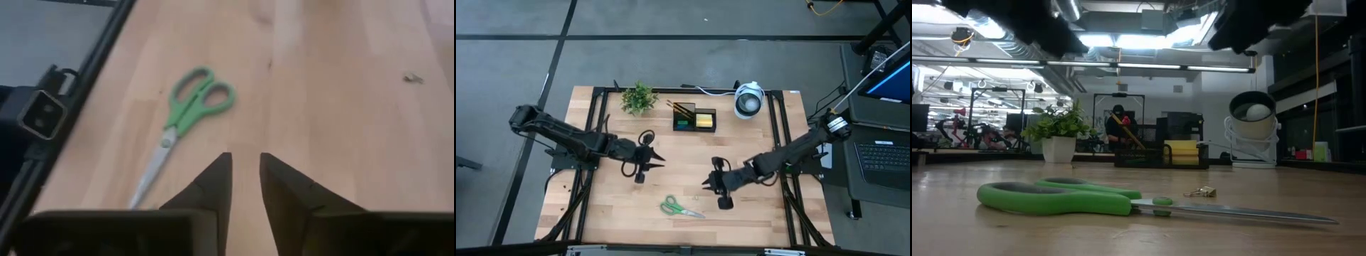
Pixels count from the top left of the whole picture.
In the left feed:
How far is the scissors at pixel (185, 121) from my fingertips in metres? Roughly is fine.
~0.17 metres.
